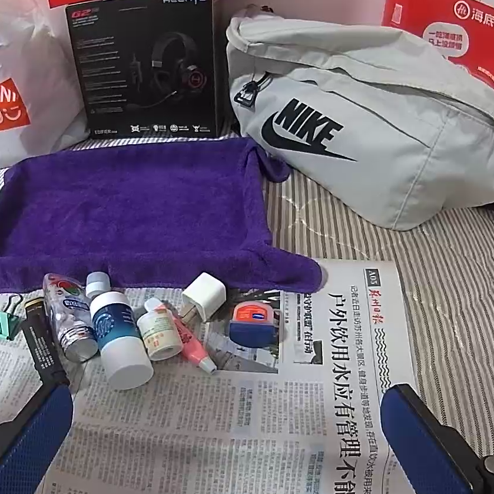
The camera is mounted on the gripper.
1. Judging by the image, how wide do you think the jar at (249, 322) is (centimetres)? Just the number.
4
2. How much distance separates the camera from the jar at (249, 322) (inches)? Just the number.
11
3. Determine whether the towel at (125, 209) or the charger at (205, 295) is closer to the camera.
charger
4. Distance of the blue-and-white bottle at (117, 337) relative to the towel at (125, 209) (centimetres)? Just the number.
20
